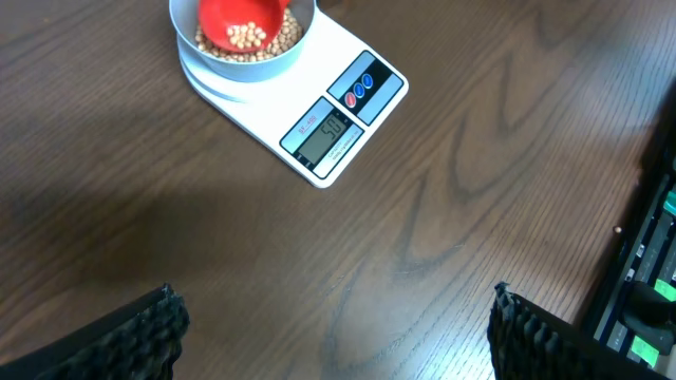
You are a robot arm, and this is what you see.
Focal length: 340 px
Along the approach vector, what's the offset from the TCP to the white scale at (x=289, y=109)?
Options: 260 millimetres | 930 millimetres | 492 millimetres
260 millimetres
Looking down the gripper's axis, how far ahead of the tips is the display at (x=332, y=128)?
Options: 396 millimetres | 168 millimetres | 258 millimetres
258 millimetres
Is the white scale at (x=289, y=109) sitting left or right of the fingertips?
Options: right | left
left
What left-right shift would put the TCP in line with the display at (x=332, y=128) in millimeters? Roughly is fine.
left 8 millimetres
